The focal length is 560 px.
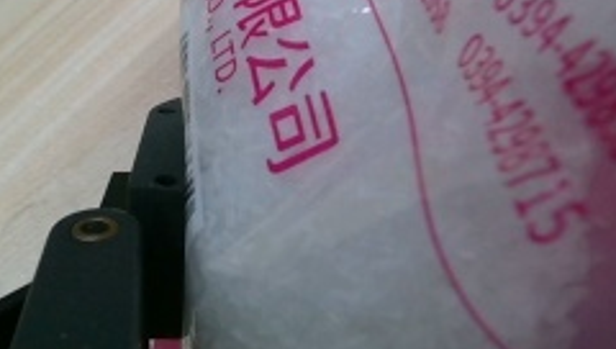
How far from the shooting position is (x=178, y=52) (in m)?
0.14

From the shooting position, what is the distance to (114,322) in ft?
0.20

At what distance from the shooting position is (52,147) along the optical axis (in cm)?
12.7

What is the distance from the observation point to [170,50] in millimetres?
140

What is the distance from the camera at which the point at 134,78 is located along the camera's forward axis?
13.6 cm

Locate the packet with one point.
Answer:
[458,157]

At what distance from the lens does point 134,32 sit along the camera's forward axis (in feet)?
0.47

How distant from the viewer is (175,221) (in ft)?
0.28

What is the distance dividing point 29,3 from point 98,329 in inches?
4.83

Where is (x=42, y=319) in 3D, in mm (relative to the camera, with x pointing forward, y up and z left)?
(58, -16, 29)

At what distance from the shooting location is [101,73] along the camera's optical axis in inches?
5.36

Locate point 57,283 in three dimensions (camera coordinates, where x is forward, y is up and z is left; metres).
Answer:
(0.064, -0.013, 0.030)
